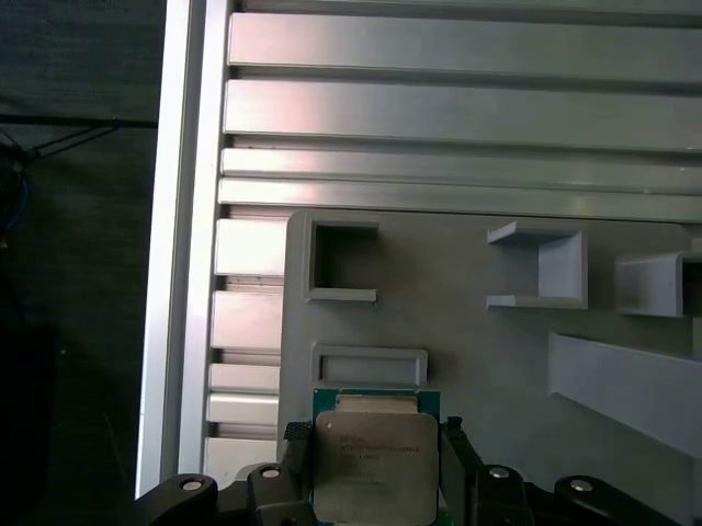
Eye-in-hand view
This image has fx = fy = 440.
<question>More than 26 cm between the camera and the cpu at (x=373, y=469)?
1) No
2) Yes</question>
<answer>1)</answer>
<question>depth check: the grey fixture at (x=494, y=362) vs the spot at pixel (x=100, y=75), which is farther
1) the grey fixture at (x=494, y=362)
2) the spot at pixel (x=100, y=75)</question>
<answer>2)</answer>
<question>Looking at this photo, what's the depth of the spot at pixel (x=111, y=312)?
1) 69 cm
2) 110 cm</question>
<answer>2)</answer>
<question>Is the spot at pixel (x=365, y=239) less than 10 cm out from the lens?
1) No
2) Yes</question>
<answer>1)</answer>
